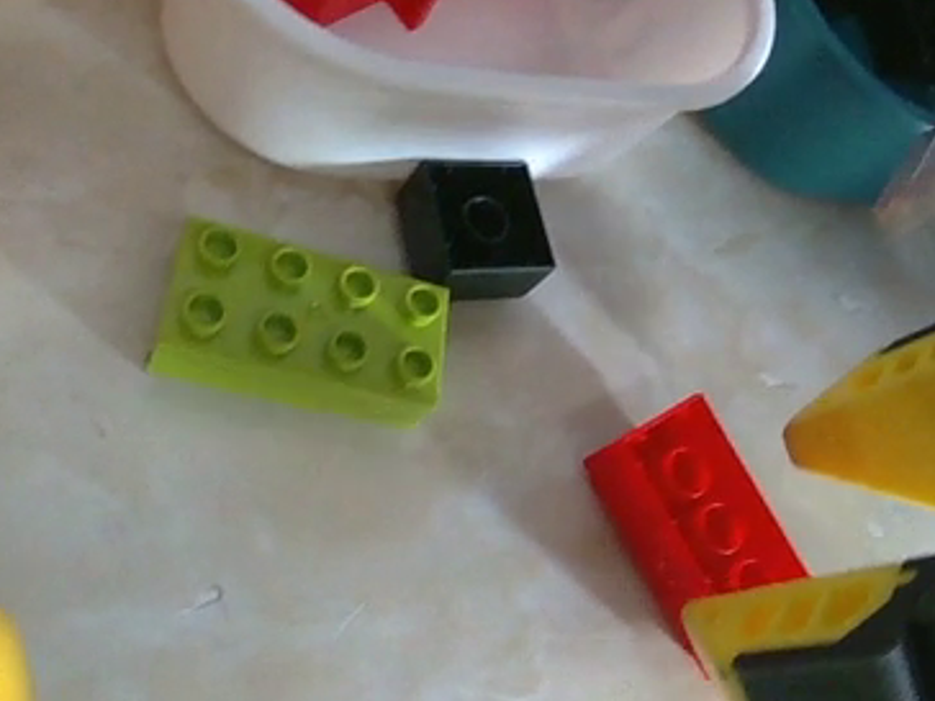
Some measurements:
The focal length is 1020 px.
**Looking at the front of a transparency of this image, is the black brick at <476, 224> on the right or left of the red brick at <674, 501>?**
Left

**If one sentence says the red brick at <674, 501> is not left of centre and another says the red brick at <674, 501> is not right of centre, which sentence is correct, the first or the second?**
The first

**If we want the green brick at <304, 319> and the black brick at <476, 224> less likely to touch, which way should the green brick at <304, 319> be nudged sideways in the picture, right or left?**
Left

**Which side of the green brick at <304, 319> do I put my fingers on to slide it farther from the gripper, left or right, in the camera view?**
Right

